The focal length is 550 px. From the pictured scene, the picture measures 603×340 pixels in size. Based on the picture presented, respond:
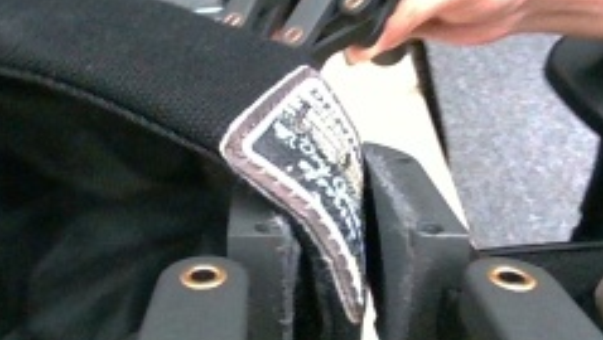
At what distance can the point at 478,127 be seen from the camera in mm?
1187

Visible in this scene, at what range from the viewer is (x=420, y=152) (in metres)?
0.347

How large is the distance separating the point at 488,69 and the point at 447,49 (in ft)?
0.345

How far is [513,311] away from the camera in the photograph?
6.6 centimetres

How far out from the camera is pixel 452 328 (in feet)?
0.250

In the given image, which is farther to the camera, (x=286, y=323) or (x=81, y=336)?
(x=81, y=336)

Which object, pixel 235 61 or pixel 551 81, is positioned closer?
pixel 235 61

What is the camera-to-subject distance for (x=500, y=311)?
6.6 cm

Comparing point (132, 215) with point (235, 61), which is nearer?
point (235, 61)

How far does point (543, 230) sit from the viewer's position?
3.471 feet

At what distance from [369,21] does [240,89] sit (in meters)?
0.119

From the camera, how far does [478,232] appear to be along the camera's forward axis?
3.464 ft

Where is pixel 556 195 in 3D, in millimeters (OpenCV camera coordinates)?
(498, 49, 1097)

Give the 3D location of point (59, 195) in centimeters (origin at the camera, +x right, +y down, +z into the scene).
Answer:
(-7.7, 0.8, 17.1)

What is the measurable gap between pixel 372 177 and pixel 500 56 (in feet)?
4.298

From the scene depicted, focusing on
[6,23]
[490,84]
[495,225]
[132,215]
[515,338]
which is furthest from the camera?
[490,84]

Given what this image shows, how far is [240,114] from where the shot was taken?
8.0 centimetres

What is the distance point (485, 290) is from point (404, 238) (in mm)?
14

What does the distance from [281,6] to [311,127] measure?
13.9cm

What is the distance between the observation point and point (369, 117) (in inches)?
14.29

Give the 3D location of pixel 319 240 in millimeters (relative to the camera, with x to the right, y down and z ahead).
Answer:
(3, 11, 83)

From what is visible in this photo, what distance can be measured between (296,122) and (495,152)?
1.140m

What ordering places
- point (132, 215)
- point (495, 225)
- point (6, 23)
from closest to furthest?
point (6, 23) < point (132, 215) < point (495, 225)
